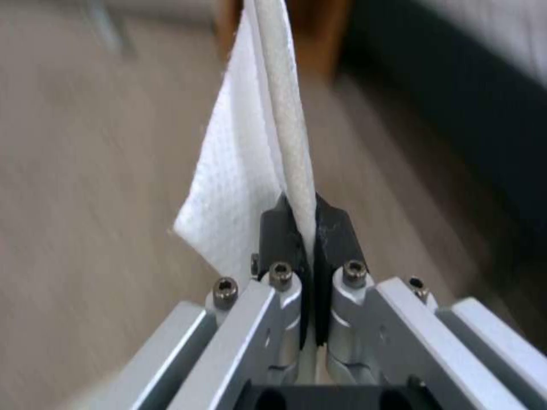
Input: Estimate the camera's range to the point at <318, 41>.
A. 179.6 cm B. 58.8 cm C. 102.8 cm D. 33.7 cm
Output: C. 102.8 cm
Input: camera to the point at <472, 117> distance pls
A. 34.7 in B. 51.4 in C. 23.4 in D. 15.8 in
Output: C. 23.4 in
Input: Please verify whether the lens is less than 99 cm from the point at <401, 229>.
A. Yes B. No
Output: A. Yes
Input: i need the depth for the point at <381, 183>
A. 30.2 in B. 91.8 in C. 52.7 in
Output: A. 30.2 in
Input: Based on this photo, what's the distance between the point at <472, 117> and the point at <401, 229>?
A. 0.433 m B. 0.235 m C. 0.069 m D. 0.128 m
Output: B. 0.235 m
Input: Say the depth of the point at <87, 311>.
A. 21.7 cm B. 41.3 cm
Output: B. 41.3 cm
